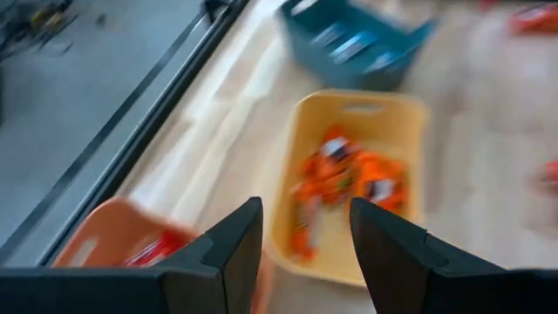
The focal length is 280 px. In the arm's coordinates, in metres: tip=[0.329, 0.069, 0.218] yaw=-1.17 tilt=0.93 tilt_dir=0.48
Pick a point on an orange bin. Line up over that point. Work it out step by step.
Orange bin: at (112, 249)
Going straight down, the gripper lands at: (316, 293)
Offset right in the picture ≈ -0.224 m
Offset up in the picture ≈ 0.044 m
Picture right, in the arm's axes = (cos(yaw), sin(yaw)) = (cos(-1.17), sin(-1.17)) = (0.390, -0.921)
Picture up, in the arm's axes = (-sin(yaw), cos(yaw)) = (0.921, 0.390)
Move = offset right · picture right + offset up · picture up = -0.224 · (0.390, -0.921) + 0.044 · (0.921, 0.390) = (-0.047, 0.223) m
New position = tip + move = (0.329, 0.069) + (-0.047, 0.223) = (0.282, 0.292) m
Length of the move = √((-0.047)² + 0.223²) = 0.228 m
Lined up to begin with (within 0.02 m)? 0.228 ≥ 0.02, so no
